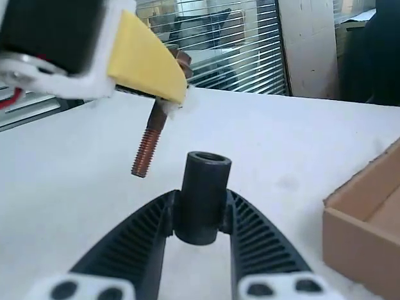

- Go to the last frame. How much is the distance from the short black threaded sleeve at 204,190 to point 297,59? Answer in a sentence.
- A straight line from the short black threaded sleeve at 204,190 to point 297,59 would be 0.945 m long.
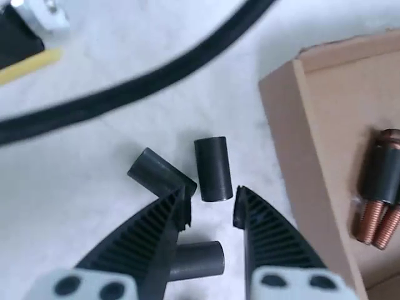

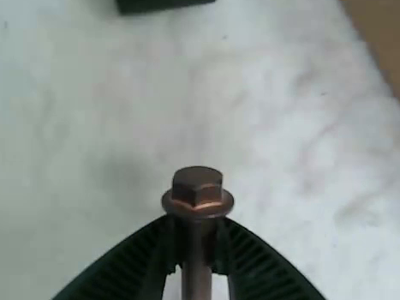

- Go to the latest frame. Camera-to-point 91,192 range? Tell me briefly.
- Measured from the camera, point 91,192 is 0.143 m away.
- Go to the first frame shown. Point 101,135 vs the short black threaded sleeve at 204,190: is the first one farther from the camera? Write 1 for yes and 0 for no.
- 1
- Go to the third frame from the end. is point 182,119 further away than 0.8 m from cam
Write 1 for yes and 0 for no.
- 0
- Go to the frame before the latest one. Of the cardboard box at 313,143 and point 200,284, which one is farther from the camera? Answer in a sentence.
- Of point 200,284 and the cardboard box at 313,143, the more distant from the viewpoint is point 200,284.
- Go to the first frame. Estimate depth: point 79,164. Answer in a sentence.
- From where the picture was taken, point 79,164 is about 0.358 m away.
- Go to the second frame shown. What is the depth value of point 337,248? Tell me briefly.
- Point 337,248 is at a depth of 0.146 m.
